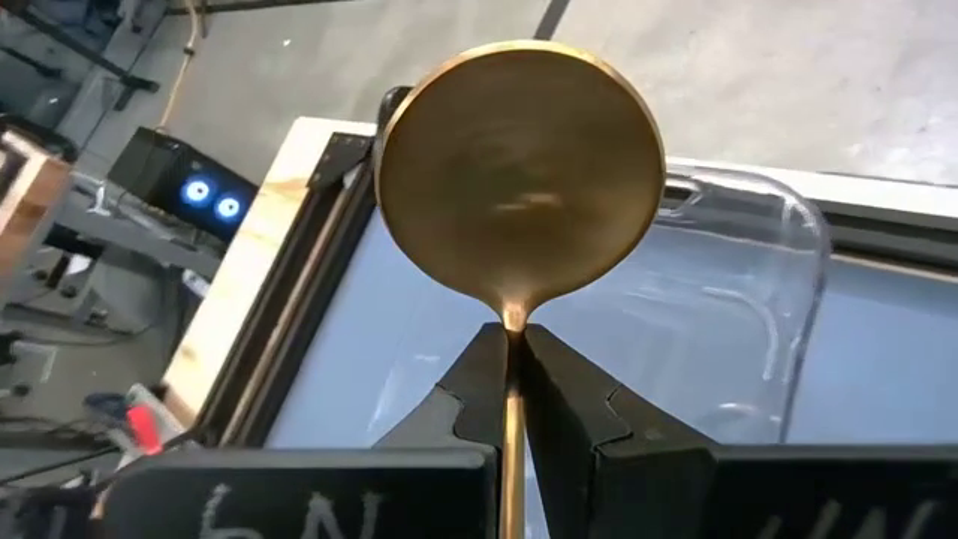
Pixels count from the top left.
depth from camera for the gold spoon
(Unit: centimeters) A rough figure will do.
Approximately 11 centimeters.
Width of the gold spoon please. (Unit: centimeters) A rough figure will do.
About 6 centimeters.
